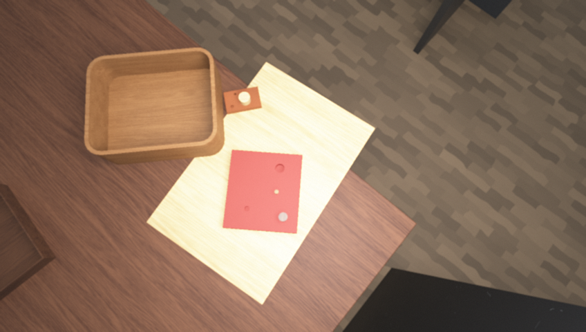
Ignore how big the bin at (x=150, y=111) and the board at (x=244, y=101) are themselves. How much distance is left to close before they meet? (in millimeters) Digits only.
5
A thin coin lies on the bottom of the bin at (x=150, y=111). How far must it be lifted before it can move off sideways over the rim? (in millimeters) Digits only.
76
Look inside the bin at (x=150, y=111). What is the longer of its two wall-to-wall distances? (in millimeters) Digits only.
248
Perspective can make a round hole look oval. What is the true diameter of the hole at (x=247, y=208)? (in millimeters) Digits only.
11
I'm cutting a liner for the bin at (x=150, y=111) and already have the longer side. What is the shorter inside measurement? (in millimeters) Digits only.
201
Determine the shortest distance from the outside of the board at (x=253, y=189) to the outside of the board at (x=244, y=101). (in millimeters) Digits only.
89
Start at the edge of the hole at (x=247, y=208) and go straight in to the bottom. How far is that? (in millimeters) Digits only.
6
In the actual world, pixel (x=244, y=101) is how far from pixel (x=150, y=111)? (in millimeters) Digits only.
215
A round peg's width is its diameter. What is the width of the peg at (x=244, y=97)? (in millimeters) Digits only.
24
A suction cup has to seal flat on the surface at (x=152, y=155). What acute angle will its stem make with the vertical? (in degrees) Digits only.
90
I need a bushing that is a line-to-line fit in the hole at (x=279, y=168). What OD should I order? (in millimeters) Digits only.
20
